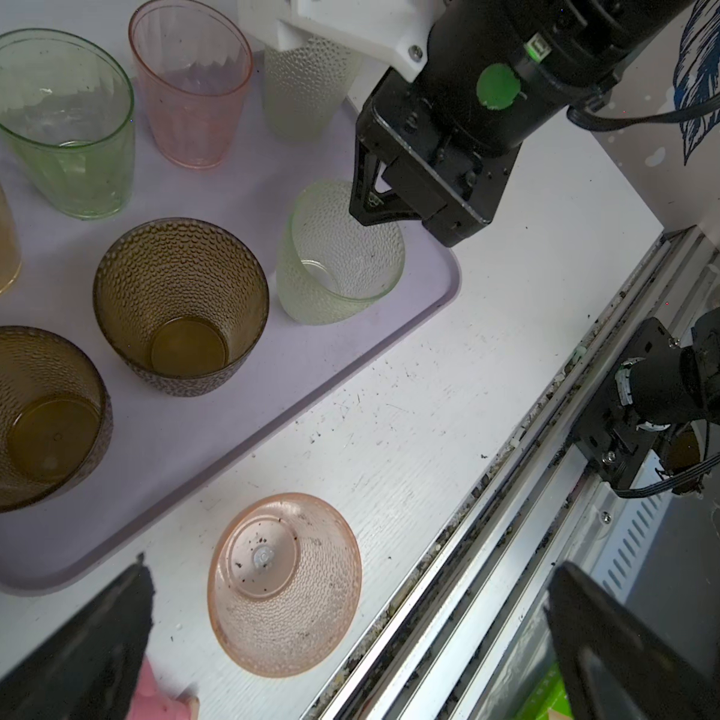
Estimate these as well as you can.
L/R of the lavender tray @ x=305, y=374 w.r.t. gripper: left
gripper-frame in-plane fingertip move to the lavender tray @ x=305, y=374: left by 3.0 cm, down by 6.3 cm
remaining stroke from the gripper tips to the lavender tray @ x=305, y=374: 20.3 cm
